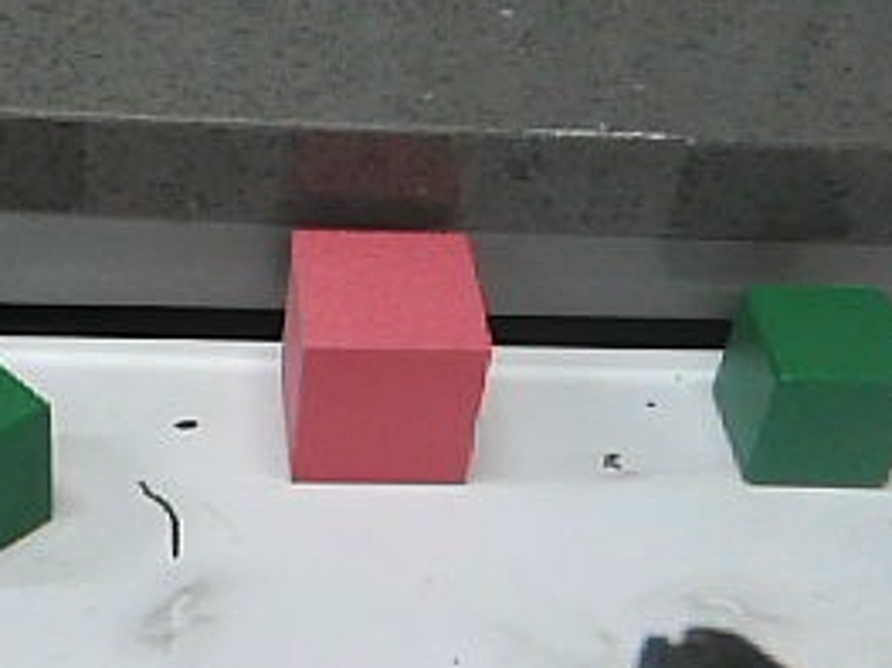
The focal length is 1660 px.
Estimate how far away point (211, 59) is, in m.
0.566
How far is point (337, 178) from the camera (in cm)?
55.3
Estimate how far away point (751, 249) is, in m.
0.580
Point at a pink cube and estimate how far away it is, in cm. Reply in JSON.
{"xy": [388, 327], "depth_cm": 51.5}
